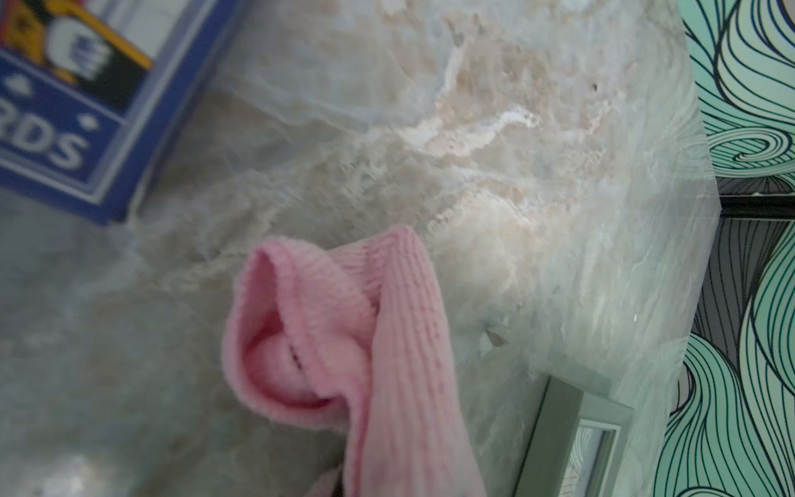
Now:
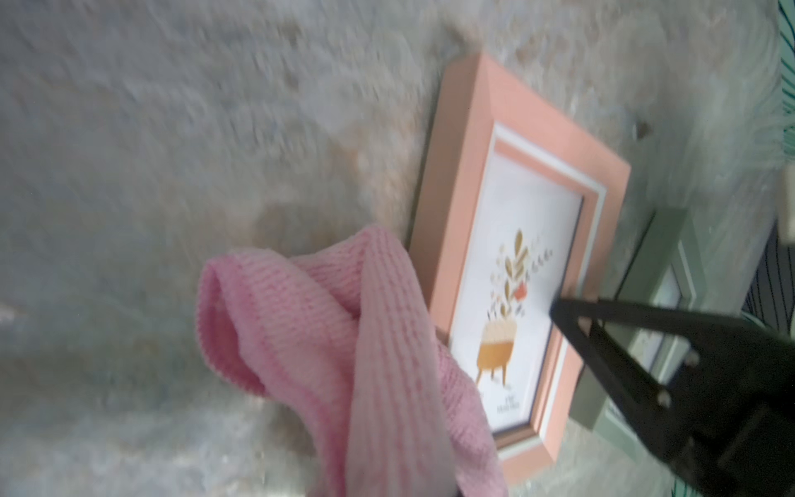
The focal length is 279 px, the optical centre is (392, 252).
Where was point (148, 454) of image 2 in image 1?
out of view
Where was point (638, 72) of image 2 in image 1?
[471, 281]
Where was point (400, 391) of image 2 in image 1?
moved
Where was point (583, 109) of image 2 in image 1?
hidden
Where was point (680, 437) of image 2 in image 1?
out of view
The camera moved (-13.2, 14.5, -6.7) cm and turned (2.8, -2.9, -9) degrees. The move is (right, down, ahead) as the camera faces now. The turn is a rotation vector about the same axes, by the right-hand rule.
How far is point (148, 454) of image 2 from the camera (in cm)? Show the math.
Same point in image 1: out of view, so can't triangulate
Depth ≈ 9.0 cm
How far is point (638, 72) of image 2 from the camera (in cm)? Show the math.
Same point in image 1: (471, 281)
Lens distortion: small, but non-square pixels can throw off triangulation
Depth ≈ 19.6 cm
